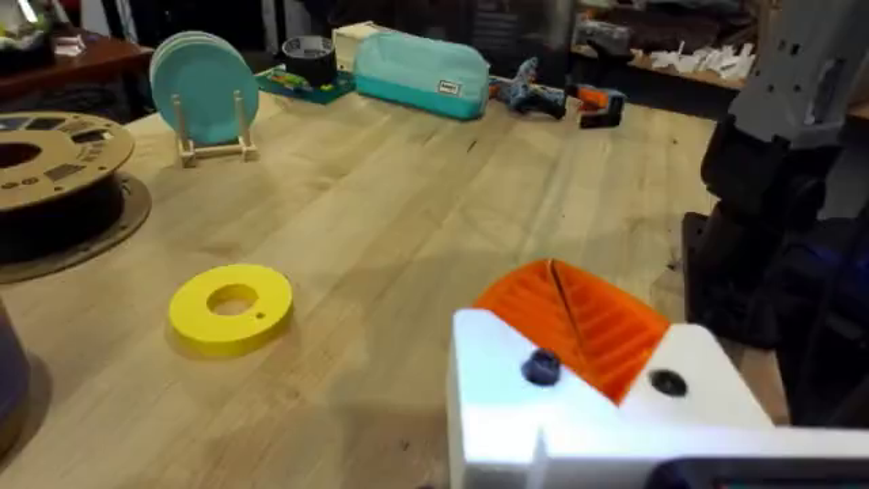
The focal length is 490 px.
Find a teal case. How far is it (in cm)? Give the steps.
Position in the image: (422, 68)
Opposite edges: (354, 58), (488, 88)
Size in the image = sqrt((488 - 354)^2 + (88 - 58)^2) = 137 px
Actual size: about 22.5 cm
Depth = focal length * actual size / size in the image = 490 * 22.5 / 137 = 80.5 cm
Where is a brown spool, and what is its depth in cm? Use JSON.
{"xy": [54, 178], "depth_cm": 40.5}
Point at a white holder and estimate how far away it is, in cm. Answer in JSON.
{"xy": [247, 148], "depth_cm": 59.6}
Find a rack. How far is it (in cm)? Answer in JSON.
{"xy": [217, 154], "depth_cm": 59.9}
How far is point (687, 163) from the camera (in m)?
0.702
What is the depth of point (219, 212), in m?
0.505
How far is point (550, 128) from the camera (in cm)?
77.3
